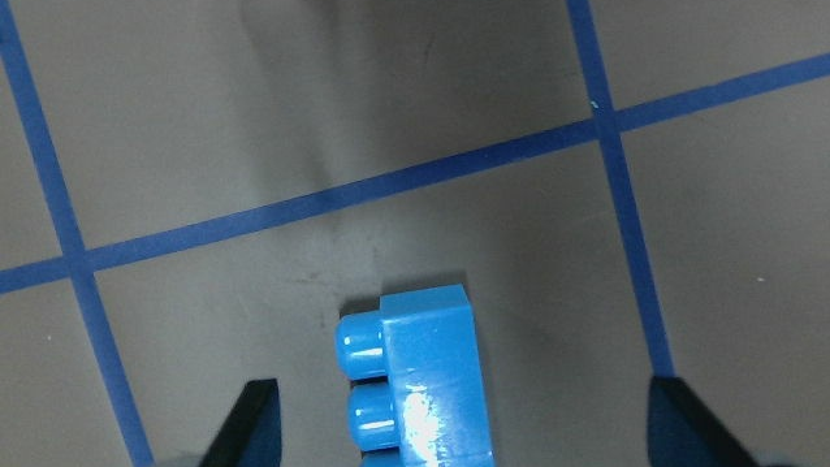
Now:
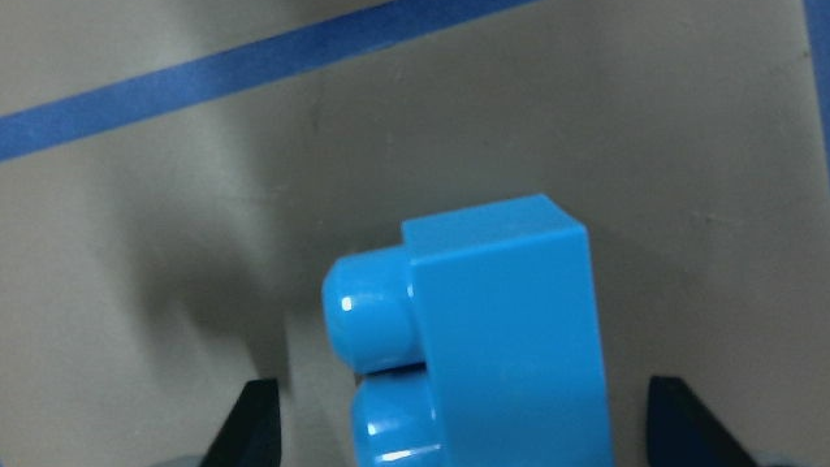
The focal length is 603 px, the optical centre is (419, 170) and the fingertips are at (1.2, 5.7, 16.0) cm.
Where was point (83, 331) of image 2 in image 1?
[199, 353]
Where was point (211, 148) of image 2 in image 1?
[277, 252]
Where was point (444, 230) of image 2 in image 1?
[401, 302]
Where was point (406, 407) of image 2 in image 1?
[377, 400]
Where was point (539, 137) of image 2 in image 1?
[459, 252]
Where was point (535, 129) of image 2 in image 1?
[456, 247]
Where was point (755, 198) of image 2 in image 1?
[586, 291]
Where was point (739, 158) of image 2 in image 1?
[576, 267]
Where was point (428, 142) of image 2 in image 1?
[396, 252]
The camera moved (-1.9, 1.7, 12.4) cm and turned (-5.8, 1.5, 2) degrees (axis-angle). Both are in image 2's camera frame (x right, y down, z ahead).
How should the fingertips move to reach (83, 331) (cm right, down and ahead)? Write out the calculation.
In image 1: (199, 353)
Lens distortion: small
Without the rotation = (199, 353) rotated by (5.8, -1.5, -2) degrees = (192, 297)
Disparity in x = 192 - 83 = 109 px
Pixels from centre = 192 - 419 = -227 px
Depth = (focal length * move right - pixels from centre * move ahead) / disparity = (603 * (-1.9) - (-227) * 12.4) / 109 = (-1145.7 - (-2814.8)) / 109 = 1669.1 / 109 = 15.3 cm
Right of the camera = (x - centre x) * depth / focal length = (83 - 419) * 15.3 / 603 = -8.5 cm
Down from the camera = (y - centre y) * depth / focal length = (331 - 170) * 15.3 / 603 = 4.1 cm
Offset = (right, down, depth) - fingertips = (-8.5, 4.1, 15.3) - (1.2, 5.7, 16.0) = (-9.7, -1.6, -0.7) cm
Between the fingers? no
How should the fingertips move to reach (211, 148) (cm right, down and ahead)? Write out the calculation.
In image 1: (277, 252)
Lens distortion: small
Without the rotation = (277, 252) rotated by (5.8, -1.5, -2) degrees = (263, 196)
Disparity in x = 263 - 211 = 52 px
Pixels from centre = 263 - 419 = -156 px
Depth = (focal length * move right - pixels from centre * move ahead) / disparity = (603 * (-1.9) - (-156) * 12.4) / 52 = (-1145.7 - (-1934.4)) / 52 = 788.7 / 52 = 15.2 cm
Right of the camera = (x - centre x) * depth / focal length = (211 - 419) * 15.2 / 603 = -5.2 cm
Down from the camera = (y - centre y) * depth / focal length = (148 - 170) * 15.2 / 603 = -0.6 cm
Offset = (right, down, depth) - fingertips = (-5.2, -0.6, 15.2) - (1.2, 5.7, 16.0) = (-6.4, -6.3, -0.8) cm
Between the fingers? no
